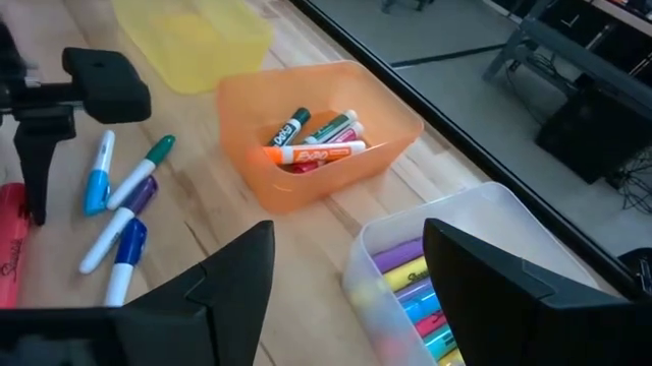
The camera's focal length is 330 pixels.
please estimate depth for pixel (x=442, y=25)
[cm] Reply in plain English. The range from the camera to pixel (x=442, y=25) is 345.9 cm.
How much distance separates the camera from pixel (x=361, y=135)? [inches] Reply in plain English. Relative to the camera, pixel (x=361, y=135) sits at a depth of 15.9 in.
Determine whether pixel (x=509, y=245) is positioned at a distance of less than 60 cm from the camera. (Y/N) Y
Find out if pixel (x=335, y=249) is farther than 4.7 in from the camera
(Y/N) Y
